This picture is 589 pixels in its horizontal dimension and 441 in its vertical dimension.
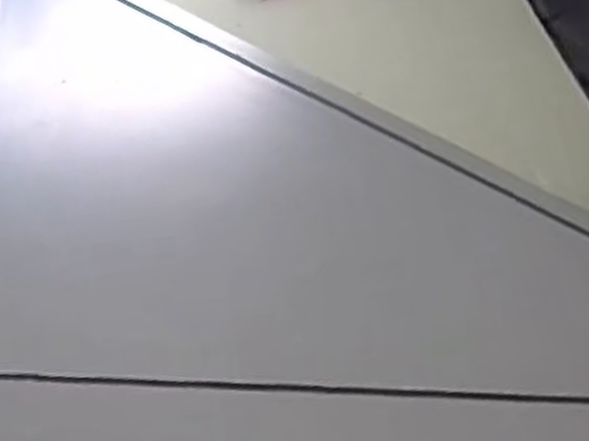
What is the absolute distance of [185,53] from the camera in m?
0.822

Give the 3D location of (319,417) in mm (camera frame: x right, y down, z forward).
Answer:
(16, 157, 692)

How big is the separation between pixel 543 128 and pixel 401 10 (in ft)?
0.620

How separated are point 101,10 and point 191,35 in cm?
9.9

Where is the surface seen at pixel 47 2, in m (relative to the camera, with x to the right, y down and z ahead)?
(-0.257, -0.227, 0.840)

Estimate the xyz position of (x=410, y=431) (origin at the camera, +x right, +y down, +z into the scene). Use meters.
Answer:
(0.087, 0.167, 0.703)

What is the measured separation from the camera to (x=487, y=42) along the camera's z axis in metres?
0.911

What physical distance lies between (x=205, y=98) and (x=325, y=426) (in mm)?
317

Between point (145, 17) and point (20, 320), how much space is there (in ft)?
1.145

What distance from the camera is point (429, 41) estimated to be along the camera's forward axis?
0.906 meters

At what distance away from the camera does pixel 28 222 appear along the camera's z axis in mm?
707

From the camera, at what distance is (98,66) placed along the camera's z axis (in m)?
0.805

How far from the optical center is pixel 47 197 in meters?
0.724

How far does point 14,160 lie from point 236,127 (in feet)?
0.680

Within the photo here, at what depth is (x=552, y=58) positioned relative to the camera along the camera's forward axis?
2.968 feet

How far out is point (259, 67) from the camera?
0.825 m

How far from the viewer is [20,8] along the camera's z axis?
836 millimetres
